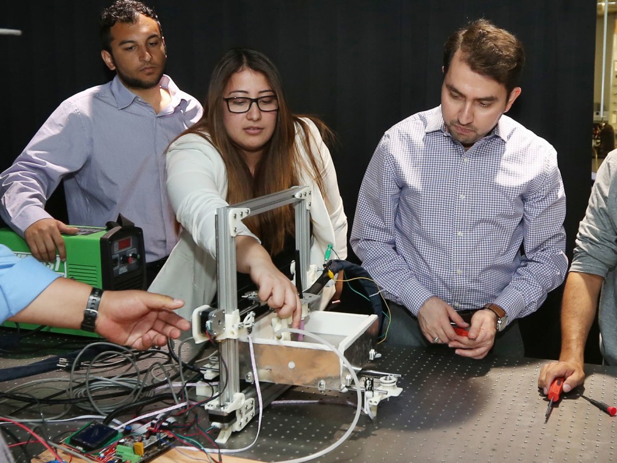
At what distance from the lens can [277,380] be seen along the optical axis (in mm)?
1346

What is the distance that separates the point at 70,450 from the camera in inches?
49.4

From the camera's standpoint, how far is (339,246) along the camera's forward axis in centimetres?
204

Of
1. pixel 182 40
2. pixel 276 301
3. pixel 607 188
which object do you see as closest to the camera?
pixel 276 301

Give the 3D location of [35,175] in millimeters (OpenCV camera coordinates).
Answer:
(-985, -202, 2447)

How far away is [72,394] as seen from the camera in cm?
152

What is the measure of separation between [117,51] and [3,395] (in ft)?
5.43

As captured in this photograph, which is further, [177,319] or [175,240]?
[175,240]

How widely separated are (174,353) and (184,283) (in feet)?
0.74

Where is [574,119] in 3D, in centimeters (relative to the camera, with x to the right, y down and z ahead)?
(107, -45, 273)

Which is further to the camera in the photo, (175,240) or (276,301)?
(175,240)

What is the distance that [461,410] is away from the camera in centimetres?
143

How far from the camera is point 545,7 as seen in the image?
8.80 ft

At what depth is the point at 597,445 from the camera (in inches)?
50.3

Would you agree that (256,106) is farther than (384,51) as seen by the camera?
No

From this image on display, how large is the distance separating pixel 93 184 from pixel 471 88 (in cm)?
155

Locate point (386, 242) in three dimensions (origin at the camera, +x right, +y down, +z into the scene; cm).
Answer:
(24, 3, 205)

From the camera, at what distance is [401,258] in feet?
6.70

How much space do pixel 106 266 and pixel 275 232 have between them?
464 mm

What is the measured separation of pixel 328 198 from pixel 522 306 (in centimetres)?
64

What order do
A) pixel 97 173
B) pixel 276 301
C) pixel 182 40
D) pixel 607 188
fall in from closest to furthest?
pixel 276 301 → pixel 607 188 → pixel 97 173 → pixel 182 40

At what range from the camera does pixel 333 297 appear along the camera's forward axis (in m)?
1.96

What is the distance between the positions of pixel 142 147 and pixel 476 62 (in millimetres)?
1412
